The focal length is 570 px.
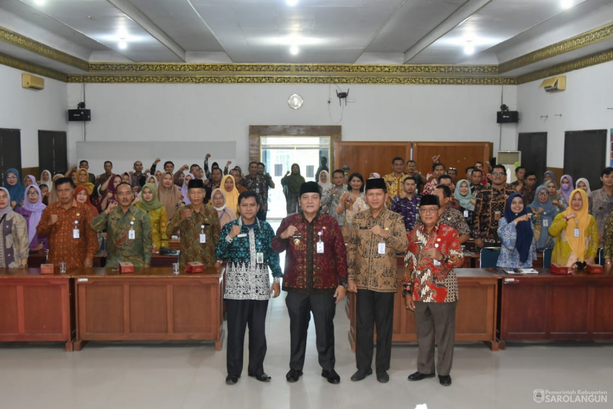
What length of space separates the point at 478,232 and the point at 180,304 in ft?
13.1

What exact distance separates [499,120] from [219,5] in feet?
25.5

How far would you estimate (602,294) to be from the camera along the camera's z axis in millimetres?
5578

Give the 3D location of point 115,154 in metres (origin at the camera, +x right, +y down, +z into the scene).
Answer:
(-4.45, -1.16, 13.23)

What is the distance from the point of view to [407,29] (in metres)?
10.3

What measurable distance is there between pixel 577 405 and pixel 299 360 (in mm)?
2179

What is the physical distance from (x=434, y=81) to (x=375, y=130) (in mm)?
1795

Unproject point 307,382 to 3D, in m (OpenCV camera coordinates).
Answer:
(0.01, 1.48, 4.73)

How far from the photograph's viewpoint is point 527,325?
555cm

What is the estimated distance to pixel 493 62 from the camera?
13.1 metres

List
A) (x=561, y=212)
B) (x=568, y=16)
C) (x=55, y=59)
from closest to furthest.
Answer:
1. (x=561, y=212)
2. (x=568, y=16)
3. (x=55, y=59)

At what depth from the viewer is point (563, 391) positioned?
4.58 m

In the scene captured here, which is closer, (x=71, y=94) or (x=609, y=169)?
(x=609, y=169)

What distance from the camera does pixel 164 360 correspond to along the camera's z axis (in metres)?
5.24

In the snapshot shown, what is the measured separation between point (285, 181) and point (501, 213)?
5808 mm

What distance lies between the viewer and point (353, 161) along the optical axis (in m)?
13.5

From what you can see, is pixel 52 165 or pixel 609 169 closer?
pixel 609 169

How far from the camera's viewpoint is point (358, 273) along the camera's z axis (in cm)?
461

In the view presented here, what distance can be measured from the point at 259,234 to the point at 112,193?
5.93m

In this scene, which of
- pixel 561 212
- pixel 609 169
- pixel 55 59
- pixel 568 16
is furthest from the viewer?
pixel 55 59

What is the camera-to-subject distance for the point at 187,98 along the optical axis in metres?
13.2

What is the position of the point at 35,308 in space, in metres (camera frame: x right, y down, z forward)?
(-2.59, 1.00, 5.43)

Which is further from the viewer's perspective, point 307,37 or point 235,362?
point 307,37
